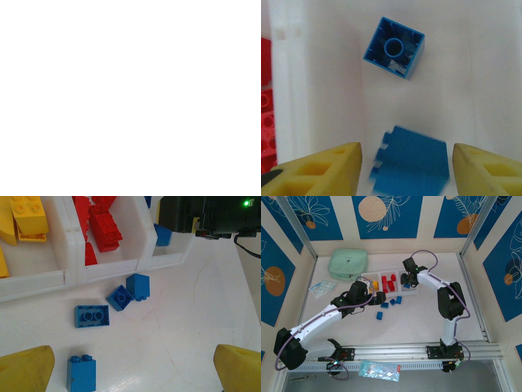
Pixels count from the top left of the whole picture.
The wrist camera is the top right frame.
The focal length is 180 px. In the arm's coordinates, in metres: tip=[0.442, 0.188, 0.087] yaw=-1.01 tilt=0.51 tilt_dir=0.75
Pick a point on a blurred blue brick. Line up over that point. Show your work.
Blurred blue brick: pixel (413, 165)
Going straight down, the gripper lands at: (414, 128)
Error right in the picture ≈ 0.003 m
Error up in the picture ≈ -0.010 m
Picture right, in the arm's axes = (cos(yaw), sin(yaw)) = (cos(-1.01), sin(-1.01)) = (0.532, -0.847)
Picture up, in the arm's axes = (-sin(yaw), cos(yaw)) = (0.847, 0.532)
Move = error right × picture right + error up × picture up = 0.003 × (0.532, -0.847) + (-0.010) × (0.847, 0.532) = (-0.007, -0.008) m
Goal = tip + move = (0.442, 0.188) + (-0.007, -0.008) = (0.435, 0.180) m
Length of the move = √((-0.007)² + (-0.008)²) = 0.011 m
Lined up before moving (within 0.02 m)? 0.011 < 0.02, so yes
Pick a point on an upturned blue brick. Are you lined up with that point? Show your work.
Upturned blue brick: pixel (393, 47)
Going straight down, the gripper lands at: (414, 128)
Error right in the picture ≈ -0.014 m
Error up in the picture ≈ 0.064 m
Picture right, in the arm's axes = (cos(yaw), sin(yaw)) = (cos(-1.01), sin(-1.01)) = (0.532, -0.847)
Picture up, in the arm's axes = (-sin(yaw), cos(yaw)) = (0.847, 0.532)
Move = error right × picture right + error up × picture up = -0.014 × (0.532, -0.847) + 0.064 × (0.847, 0.532) = (0.047, 0.046) m
Goal = tip + move = (0.442, 0.188) + (0.047, 0.046) = (0.489, 0.234) m
Length of the move = √(0.047² + 0.046²) = 0.066 m
Lined up (within 0.02 m)? 0.066 ≥ 0.02, so no
